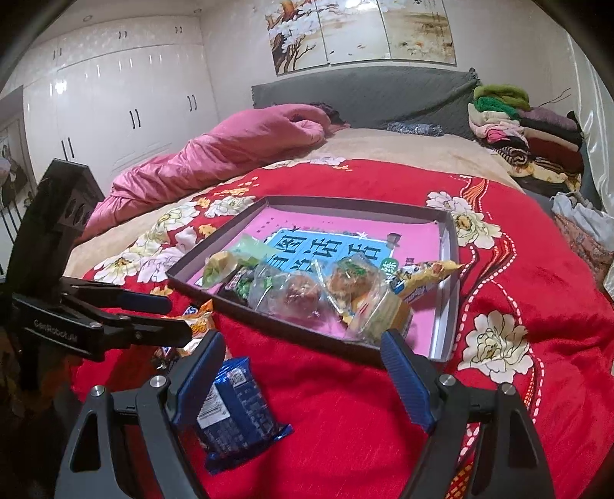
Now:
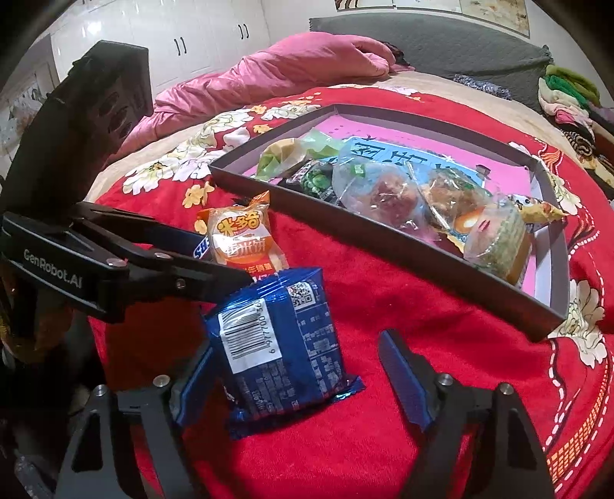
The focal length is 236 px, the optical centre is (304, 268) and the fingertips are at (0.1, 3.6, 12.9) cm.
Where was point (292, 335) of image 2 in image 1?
[235, 402]
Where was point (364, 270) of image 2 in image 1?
[283, 353]
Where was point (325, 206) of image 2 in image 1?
[250, 312]
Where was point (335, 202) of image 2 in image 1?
[255, 309]
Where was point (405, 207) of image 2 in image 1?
[309, 302]
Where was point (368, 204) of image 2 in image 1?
[282, 304]
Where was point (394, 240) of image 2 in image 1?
[298, 331]
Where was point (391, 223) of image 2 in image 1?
[300, 315]
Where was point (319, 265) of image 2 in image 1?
[250, 354]
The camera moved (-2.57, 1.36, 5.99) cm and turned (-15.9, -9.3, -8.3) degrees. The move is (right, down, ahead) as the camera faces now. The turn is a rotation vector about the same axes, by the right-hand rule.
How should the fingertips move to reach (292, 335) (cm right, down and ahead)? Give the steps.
Match in image 1: (235, 402)
Lens distortion: too large to triangulate
Depth by eye ≈ 9.4 cm
Right of the camera = (x - centre x) × depth / focal length = (292 - 304) × 9.4 / 236 = -0.5 cm
Down from the camera = (y - centre y) × depth / focal length = (335 - 268) × 9.4 / 236 = 2.7 cm
Offset = (right, down, depth) - fingertips = (-0.5, 2.7, 9.4) - (0.1, 3.6, 12.9) = (-0.6, -0.9, -3.5) cm
Between the fingers? no
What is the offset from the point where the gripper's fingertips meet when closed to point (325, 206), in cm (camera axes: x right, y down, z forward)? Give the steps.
Match in image 1: (250, 312)
Lens distortion: too large to triangulate
Depth by eye ≈ 13.2 cm
Right of the camera = (x - centre x) × depth / focal length = (325 - 304) × 13.2 / 236 = 1.2 cm
Down from the camera = (y - centre y) × depth / focal length = (206 - 268) × 13.2 / 236 = -3.5 cm
Offset = (right, down, depth) - fingertips = (1.2, -3.5, 13.2) - (0.1, 3.6, 12.9) = (1.1, -7.1, 0.3) cm
Between the fingers? no
